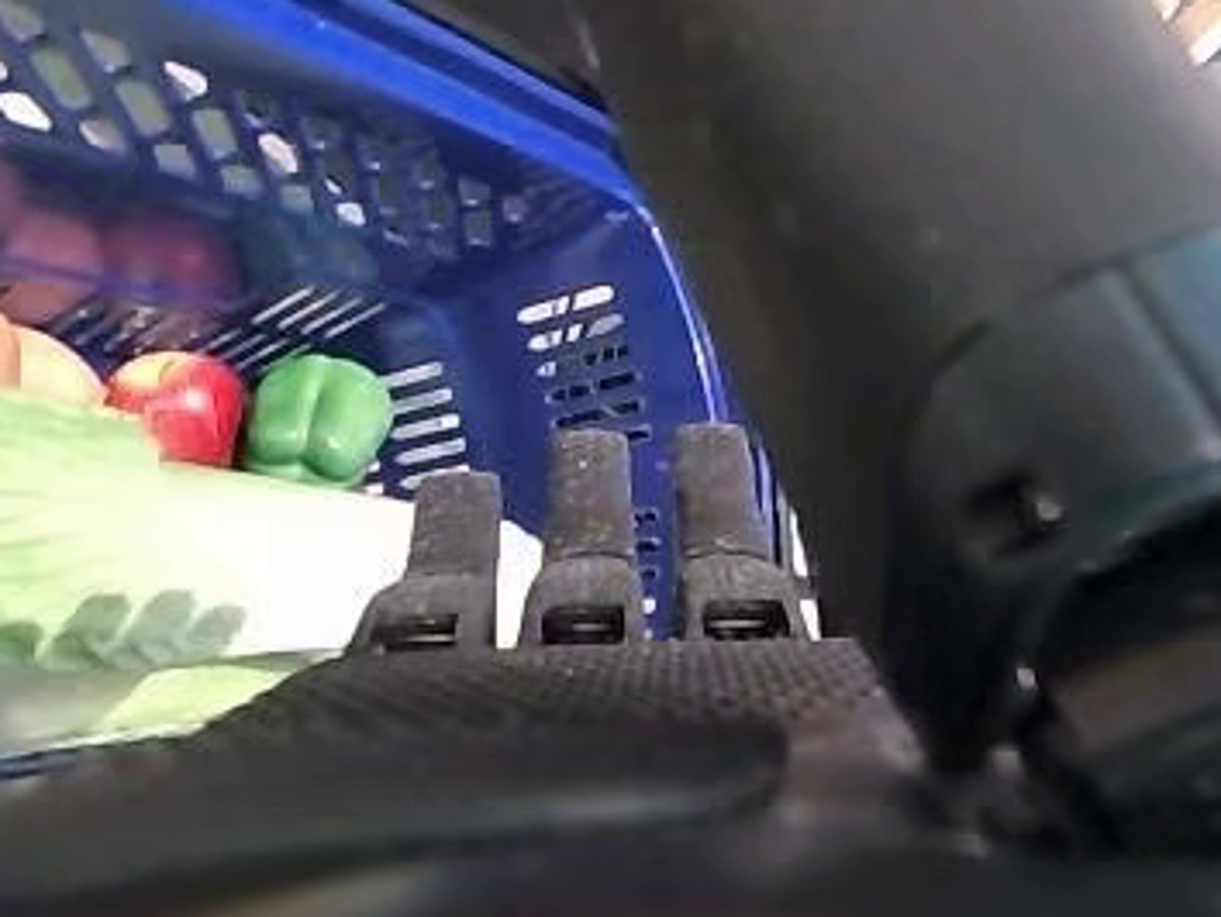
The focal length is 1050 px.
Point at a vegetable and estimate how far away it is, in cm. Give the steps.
Pixel: (322, 408)
Edges: (255, 407), (387, 433)
Size in pixels = sqrt((387 - 255)^2 + (433 - 407)^2) = 135 px
True size ≈ 6.7 cm
Depth = focal length * true size / size in pixels = 1050 * 6.7 / 135 = 52.1 cm
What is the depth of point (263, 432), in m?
0.531
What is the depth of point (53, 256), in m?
0.455
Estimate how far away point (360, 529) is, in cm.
46.2
